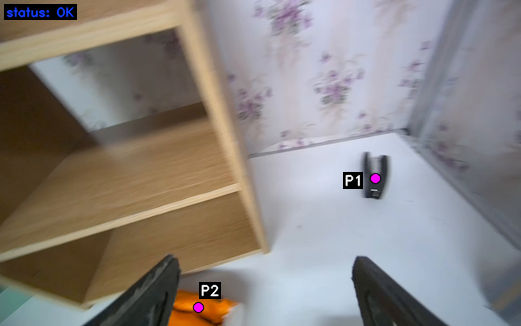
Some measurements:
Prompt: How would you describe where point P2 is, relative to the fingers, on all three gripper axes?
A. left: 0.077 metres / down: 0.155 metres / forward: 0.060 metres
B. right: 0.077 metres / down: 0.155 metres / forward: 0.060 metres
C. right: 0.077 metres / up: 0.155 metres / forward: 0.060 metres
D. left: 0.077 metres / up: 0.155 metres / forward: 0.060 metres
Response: A

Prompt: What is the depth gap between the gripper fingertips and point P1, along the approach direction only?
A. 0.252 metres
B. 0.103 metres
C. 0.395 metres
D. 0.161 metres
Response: A

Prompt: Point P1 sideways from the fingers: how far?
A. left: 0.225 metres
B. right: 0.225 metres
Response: B

